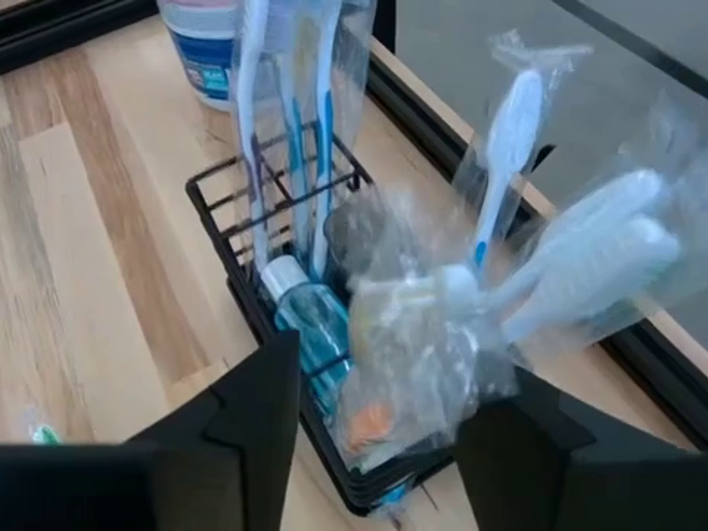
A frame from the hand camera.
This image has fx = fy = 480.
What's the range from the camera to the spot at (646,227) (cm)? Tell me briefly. In this image, the depth of the spot at (646,227) is roughly 10.4 cm.
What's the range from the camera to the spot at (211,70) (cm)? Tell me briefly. In this image, the depth of the spot at (211,70) is roughly 35.1 cm.
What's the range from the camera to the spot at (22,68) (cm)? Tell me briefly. In this image, the depth of the spot at (22,68) is roughly 43.7 cm.
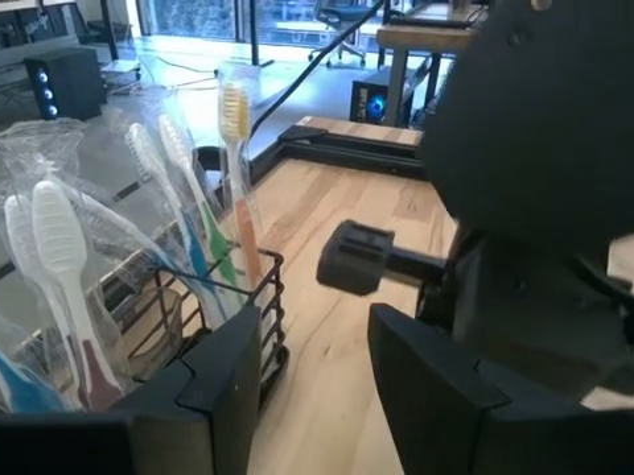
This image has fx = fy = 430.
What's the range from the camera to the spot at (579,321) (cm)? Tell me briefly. In this image, the depth of the spot at (579,321) is roughly 15.2 cm.
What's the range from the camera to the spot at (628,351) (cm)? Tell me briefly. In this image, the depth of the spot at (628,351) is roughly 15.3 cm.
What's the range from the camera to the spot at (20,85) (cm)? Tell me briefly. In this image, the depth of the spot at (20,85) is roughly 343.2 cm.
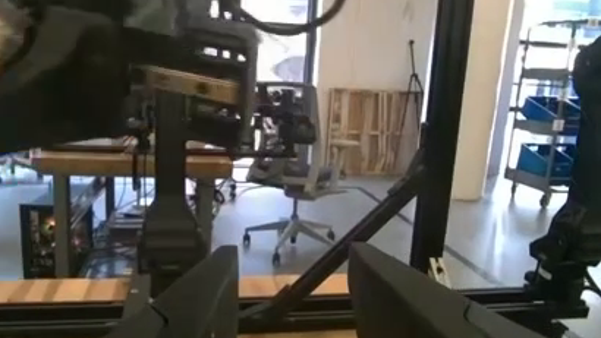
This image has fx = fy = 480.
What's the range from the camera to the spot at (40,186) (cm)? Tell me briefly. In this image, the depth of the spot at (40,186) is roughly 411.8 cm.
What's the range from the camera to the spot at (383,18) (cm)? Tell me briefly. In this image, the depth of the spot at (383,18) is roughly 453.3 cm.
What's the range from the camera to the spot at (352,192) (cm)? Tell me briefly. In this image, the depth of the spot at (352,192) is roughly 440.3 cm.
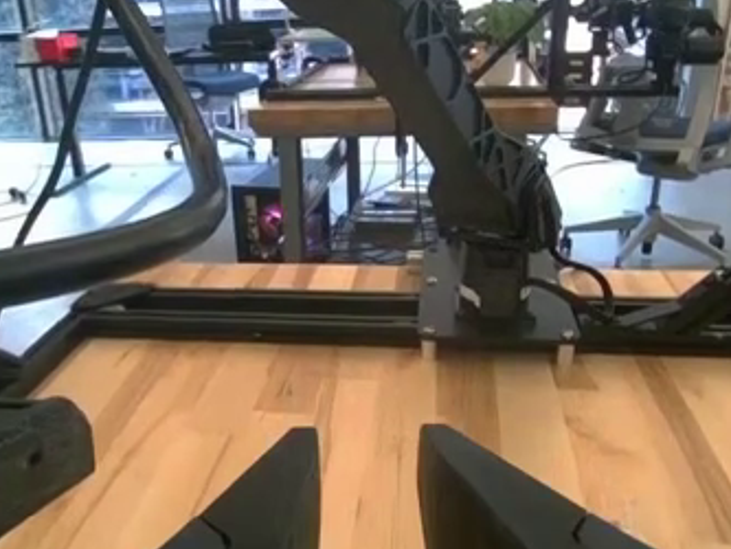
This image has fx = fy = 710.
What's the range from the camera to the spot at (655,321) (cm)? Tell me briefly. In this image, the depth of the spot at (655,321) is roughly 58.0 cm.
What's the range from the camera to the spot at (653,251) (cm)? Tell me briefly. In this image, the depth of the spot at (653,251) is roughly 283.5 cm.
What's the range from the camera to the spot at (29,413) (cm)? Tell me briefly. In this image, the depth of the spot at (29,413) is roughly 16.4 cm.
